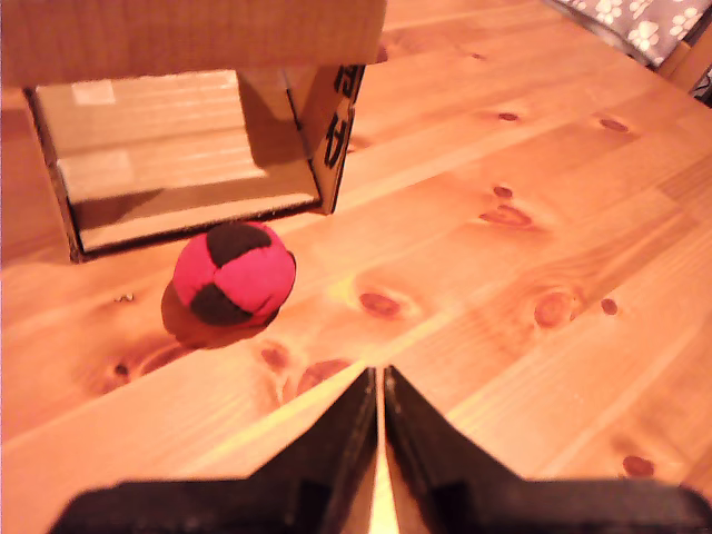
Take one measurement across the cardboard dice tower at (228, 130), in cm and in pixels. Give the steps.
Actual size ≈ 14.6 cm
Edges: (37, 130), (349, 130)
Size in pixels = 349 − 37 = 312 px
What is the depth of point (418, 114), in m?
0.418
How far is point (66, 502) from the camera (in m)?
0.198
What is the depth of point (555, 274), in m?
0.329
